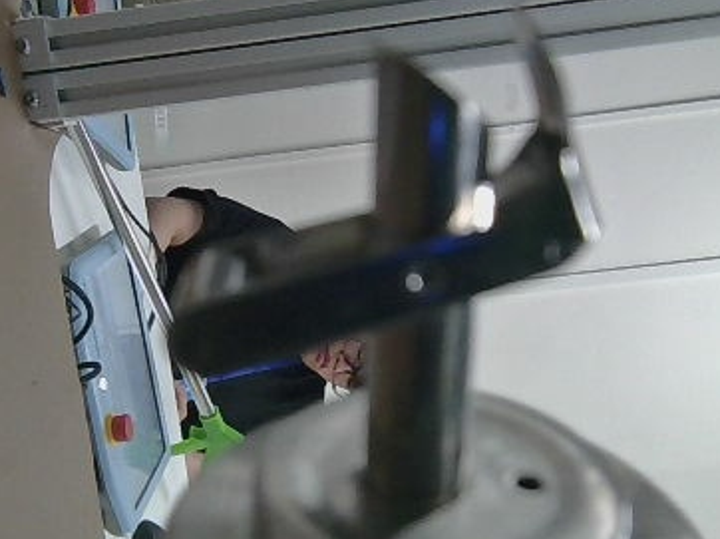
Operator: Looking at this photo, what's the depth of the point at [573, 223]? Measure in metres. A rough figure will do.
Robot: 0.15 m
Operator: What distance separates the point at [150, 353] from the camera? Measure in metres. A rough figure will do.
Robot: 1.10 m
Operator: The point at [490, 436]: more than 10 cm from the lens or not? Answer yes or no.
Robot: yes
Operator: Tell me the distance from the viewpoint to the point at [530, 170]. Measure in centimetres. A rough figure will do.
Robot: 16 cm
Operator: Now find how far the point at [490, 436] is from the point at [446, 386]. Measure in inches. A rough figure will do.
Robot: 1 in
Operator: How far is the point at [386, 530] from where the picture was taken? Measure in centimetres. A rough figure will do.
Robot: 15 cm
